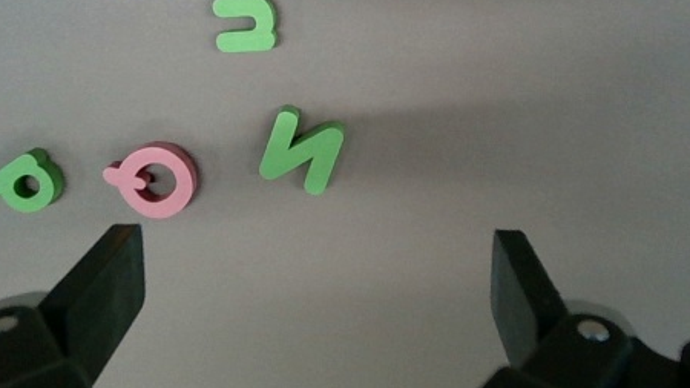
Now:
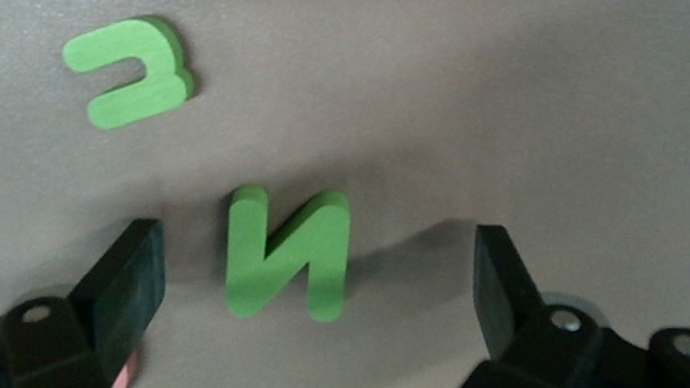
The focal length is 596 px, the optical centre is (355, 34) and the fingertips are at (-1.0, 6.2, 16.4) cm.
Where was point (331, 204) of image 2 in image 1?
[336, 128]
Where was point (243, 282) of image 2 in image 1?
[272, 158]
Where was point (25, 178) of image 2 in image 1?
[164, 67]
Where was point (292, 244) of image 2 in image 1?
[306, 145]
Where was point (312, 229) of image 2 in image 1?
[320, 139]
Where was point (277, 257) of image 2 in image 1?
[296, 149]
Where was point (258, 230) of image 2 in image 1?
[290, 131]
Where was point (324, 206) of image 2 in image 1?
[331, 128]
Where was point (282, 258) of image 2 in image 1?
[299, 151]
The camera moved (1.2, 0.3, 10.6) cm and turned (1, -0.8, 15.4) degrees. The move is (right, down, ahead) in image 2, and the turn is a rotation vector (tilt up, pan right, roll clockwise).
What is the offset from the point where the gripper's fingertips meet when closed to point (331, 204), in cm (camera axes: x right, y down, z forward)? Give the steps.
In image 1: (336, 128)
Lens distortion: small
Without the rotation = (336, 128) rotated by (-1, 0.8, -15.4) degrees = (371, 139)
Parallax in y = 139 - 204 = -65 px
Pixels from centre = 139 - 34 = 105 px
Depth = (focal length * move down - pixels from centre * move ahead) / parallax = (596 * 0.3 - 105 * 10.6) / (-65) = (178.8 - 1113) / (-65) = -934.2 / (-65) = 14.4 cm
Right of the camera = (x - centre x) * depth / focal length = (331 - 355) * 14.4 / 596 = -0.6 cm
Down from the camera = (y - centre y) * depth / focal length = (204 - 34) * 14.4 / 596 = 4.1 cm
From the fingertips = (right, down, depth) - fingertips = (-0.6, 4.1, 14.4) - (-1.0, 6.2, 16.4) = (0.4, -2.1, -2.0) cm
Between the fingers? no
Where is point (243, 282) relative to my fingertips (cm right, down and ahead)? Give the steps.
In image 1: (272, 158)
Lens distortion: small
Without the rotation = (272, 158) rotated by (-1, 0.8, -15.4) degrees = (317, 185)
Parallax in y = 185 - 282 = -97 px
Pixels from centre = 185 - 34 = 151 px
Depth = (focal length * move down - pixels from centre * move ahead) / parallax = (596 * 0.3 - 151 * 10.6) / (-97) = (178.8 - 1600.6) / (-97) = -1421.8 / (-97) = 14.7 cm
Right of the camera = (x - centre x) * depth / focal length = (243 - 355) * 14.7 / 596 = -2.8 cm
Down from the camera = (y - centre y) * depth / focal length = (282 - 34) * 14.7 / 596 = 6.1 cm
From the fingertips = (right, down, depth) - fingertips = (-2.8, 6.1, 14.7) - (-1.0, 6.2, 16.4) = (-1.8, -0.1, -1.7) cm
Between the fingers? yes
